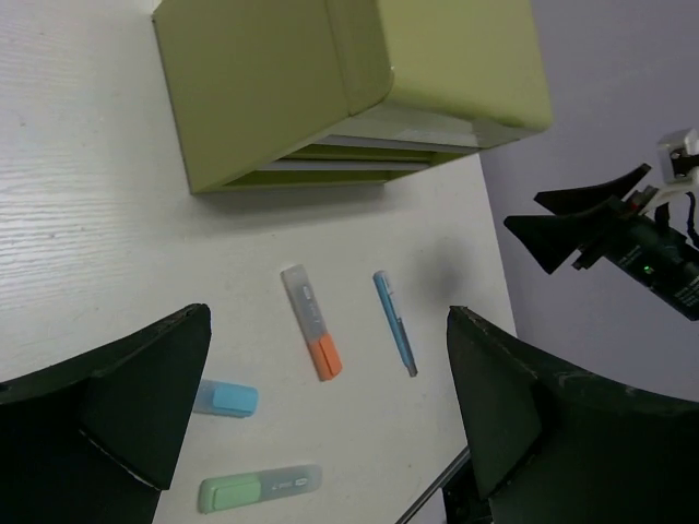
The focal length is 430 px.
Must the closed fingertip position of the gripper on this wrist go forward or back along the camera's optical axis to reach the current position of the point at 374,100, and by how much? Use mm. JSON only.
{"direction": "forward", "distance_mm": 75}

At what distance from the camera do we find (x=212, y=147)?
1.059ft

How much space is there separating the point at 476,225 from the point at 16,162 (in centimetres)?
64.6

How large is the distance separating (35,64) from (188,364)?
0.272 m

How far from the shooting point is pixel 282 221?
420 millimetres

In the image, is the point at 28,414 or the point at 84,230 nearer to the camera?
the point at 28,414

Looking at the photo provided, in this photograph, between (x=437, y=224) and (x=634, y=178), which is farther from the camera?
(x=437, y=224)

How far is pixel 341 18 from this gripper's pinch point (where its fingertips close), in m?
0.168

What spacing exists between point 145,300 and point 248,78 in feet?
0.570

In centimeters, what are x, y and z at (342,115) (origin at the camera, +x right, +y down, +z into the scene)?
(0.1, -8.4, 23.9)

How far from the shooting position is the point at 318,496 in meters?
0.406

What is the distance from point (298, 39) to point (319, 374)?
29.8 cm

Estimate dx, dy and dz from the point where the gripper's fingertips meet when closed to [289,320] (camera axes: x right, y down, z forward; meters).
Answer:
(-0.044, 0.035, 0.261)

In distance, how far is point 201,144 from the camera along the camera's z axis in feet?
1.083

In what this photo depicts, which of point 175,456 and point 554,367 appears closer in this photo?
point 554,367

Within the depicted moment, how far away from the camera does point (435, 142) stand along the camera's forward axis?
14.33 inches

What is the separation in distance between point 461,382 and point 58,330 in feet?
0.848

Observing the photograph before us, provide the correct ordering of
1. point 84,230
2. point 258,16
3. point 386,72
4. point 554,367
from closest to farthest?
point 554,367, point 386,72, point 258,16, point 84,230

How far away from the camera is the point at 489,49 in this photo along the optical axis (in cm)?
31.8

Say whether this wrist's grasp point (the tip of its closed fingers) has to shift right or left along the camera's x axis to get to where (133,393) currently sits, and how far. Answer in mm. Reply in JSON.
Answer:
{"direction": "left", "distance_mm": 42}

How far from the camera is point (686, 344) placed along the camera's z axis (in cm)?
67.9

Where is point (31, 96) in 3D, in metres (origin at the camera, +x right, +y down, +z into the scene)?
(-0.203, -0.111, 0.277)

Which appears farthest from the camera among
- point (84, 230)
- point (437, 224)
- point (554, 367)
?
point (437, 224)

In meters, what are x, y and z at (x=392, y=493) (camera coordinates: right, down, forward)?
(0.059, 0.259, 0.485)

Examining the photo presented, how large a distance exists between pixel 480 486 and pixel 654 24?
31.37 inches

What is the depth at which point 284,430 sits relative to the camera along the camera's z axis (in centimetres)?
38.8

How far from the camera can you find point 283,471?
14.64 inches
